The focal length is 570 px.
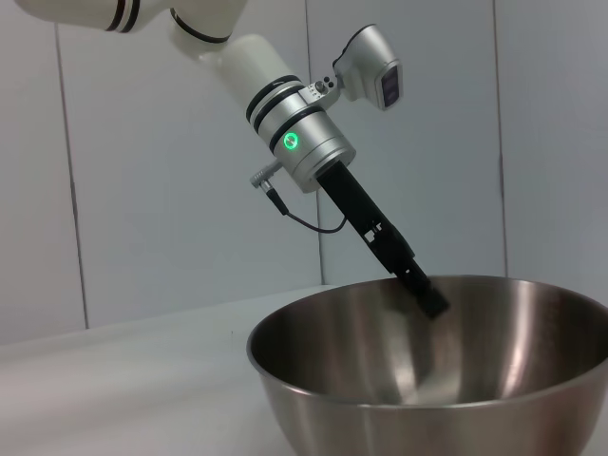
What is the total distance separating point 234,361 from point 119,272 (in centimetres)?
30.6

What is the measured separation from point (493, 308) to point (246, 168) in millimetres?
595

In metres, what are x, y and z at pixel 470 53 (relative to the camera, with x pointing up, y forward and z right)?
(0.220, 0.725, 0.200)

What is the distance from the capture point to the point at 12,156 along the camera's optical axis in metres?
0.77

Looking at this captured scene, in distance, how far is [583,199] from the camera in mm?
622

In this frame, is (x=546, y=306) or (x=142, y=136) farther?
(x=142, y=136)

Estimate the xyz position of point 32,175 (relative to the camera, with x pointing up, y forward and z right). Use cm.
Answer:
(7.3, 78.3, -37.4)

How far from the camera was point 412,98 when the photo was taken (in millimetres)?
818

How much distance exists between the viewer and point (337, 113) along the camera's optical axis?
0.97 meters

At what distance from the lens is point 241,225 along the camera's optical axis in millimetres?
956

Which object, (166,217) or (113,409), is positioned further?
(166,217)

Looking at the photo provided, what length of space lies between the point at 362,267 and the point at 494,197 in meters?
0.30

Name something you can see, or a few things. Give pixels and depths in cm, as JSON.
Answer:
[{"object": "bowl", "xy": [428, 379], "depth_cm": 44.5}]

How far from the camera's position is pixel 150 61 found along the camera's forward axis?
861 mm

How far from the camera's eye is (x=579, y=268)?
63.7 cm

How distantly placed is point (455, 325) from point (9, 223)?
610 mm

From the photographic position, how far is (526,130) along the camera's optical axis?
26.37 inches

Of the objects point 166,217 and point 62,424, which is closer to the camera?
point 62,424
